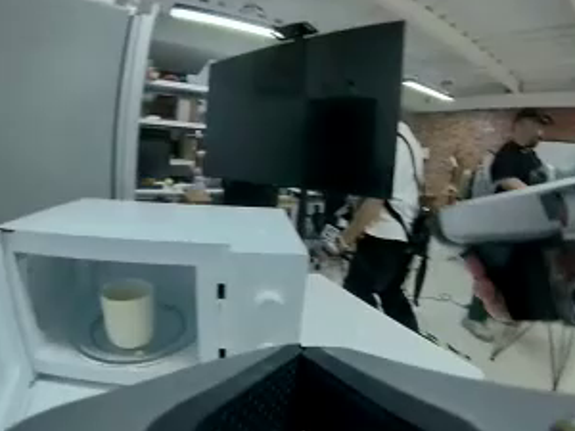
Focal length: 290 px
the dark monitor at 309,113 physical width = 72.3 centimetres
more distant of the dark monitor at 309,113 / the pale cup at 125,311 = The dark monitor
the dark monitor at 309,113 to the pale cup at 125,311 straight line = 110.2 centimetres
